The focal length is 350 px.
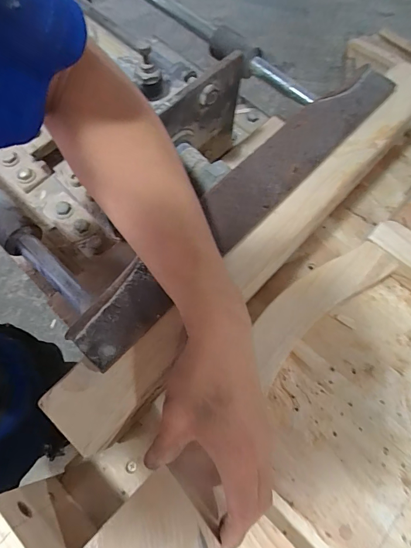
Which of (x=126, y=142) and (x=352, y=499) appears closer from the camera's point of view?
(x=126, y=142)

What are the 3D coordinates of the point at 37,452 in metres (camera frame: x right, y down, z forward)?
(-0.172, 0.182, 0.355)

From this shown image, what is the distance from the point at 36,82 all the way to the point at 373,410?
38.2 centimetres

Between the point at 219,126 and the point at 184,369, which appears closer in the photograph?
the point at 184,369

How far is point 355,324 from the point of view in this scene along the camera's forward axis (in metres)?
0.369

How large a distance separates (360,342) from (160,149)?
0.280 m

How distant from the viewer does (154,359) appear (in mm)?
254

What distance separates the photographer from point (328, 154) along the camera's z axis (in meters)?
0.329

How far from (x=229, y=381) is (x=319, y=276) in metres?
0.185

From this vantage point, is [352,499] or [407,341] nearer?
[352,499]

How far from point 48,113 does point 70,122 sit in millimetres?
19

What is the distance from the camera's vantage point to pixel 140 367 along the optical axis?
0.252 meters

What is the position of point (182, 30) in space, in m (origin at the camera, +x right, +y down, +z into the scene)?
(-0.033, -0.356, 0.507)

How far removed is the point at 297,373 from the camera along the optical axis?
0.347 m

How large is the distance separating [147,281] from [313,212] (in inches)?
6.19

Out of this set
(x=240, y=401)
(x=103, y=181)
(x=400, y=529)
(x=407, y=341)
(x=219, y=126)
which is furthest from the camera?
(x=219, y=126)

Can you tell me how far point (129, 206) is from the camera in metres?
0.243

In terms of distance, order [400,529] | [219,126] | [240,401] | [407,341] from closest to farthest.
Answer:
1. [240,401]
2. [400,529]
3. [407,341]
4. [219,126]

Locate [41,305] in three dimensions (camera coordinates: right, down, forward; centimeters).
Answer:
(-62.2, 12.1, 132.3)

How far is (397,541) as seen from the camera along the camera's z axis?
299 mm

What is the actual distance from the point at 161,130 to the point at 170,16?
377 mm

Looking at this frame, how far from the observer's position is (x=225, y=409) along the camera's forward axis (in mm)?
214

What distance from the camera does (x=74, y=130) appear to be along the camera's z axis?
229 millimetres
